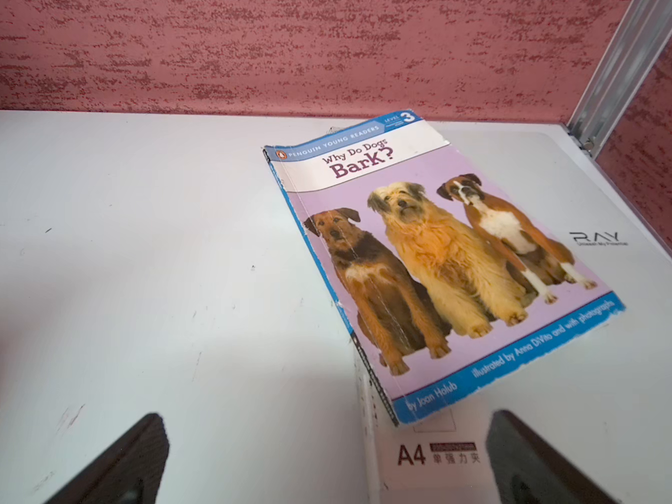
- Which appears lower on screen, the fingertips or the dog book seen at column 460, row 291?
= the fingertips
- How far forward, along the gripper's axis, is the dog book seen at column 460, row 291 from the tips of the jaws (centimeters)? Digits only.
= 10.8
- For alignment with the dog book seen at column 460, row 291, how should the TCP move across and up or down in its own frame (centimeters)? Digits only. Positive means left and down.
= -8.2, 2.9
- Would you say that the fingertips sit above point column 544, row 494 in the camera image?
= yes
